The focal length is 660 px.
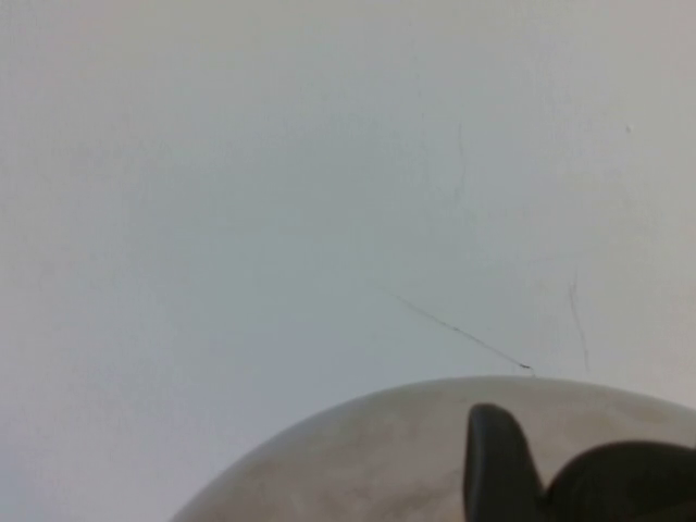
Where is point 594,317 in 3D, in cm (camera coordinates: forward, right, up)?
(40.7, 15.2, -2.6)

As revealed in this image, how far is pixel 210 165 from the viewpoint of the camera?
45.1 cm

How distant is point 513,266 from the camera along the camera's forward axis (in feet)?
1.350

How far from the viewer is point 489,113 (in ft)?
1.236

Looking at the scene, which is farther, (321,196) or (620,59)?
(321,196)

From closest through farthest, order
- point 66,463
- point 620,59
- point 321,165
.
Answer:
point 620,59
point 321,165
point 66,463

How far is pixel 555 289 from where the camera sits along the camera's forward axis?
0.408 m

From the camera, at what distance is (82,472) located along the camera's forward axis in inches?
24.09

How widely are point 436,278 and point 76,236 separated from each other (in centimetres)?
28.0

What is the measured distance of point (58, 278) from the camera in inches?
21.03

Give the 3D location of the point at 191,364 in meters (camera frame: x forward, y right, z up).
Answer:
(0.527, -0.123, -0.071)

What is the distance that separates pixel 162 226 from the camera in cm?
48.4

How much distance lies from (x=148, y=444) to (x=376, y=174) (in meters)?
0.324

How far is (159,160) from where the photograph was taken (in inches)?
18.19

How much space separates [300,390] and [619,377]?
8.86 inches

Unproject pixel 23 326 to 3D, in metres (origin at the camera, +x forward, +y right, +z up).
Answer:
(0.566, -0.274, -0.044)

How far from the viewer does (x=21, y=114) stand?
1.580 ft

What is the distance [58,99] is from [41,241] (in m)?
0.119

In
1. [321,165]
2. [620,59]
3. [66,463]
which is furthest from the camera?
[66,463]

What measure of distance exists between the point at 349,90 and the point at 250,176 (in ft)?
0.305

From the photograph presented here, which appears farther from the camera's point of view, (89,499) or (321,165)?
(89,499)

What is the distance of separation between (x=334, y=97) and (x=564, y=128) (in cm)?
13.6

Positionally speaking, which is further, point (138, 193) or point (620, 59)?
point (138, 193)
